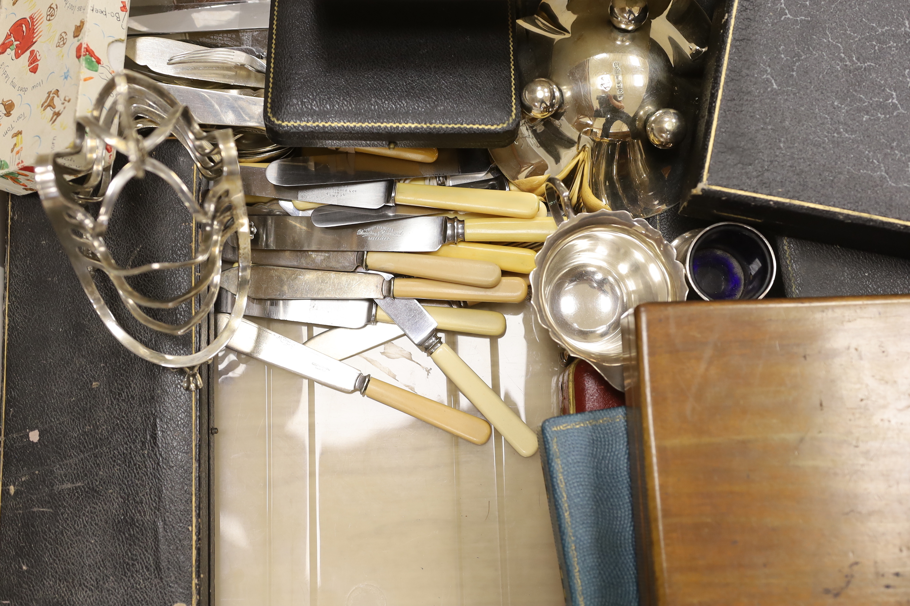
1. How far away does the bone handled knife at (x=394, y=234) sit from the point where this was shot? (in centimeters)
47.8
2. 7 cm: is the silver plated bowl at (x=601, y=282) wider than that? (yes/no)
yes
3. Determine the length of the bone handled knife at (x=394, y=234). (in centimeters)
19.4
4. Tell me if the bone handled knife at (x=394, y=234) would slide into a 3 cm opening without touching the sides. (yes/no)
yes
